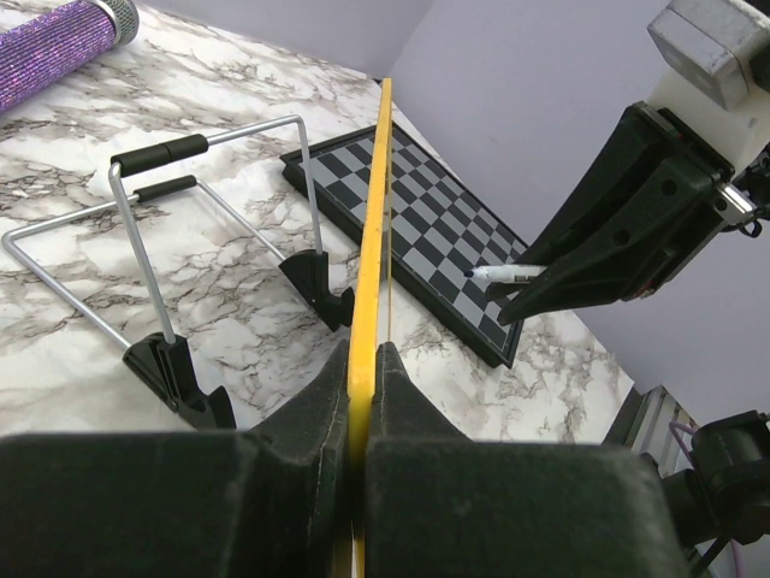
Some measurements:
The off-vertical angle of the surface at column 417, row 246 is 89 deg.
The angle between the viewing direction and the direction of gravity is 57 deg.
